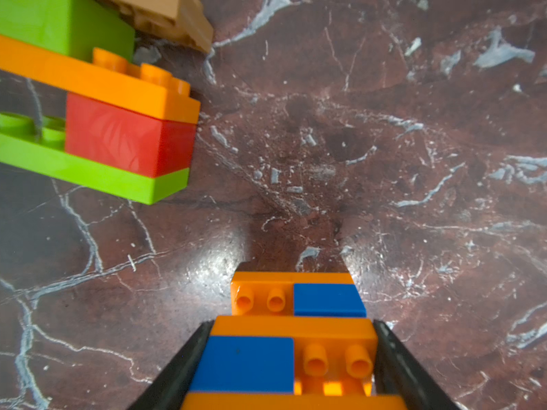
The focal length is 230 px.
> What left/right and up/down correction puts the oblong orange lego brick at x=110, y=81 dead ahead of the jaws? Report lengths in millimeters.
Left: 59 millimetres and up: 87 millimetres
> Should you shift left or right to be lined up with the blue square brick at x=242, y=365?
Left
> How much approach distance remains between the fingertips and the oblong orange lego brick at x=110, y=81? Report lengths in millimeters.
20 millimetres
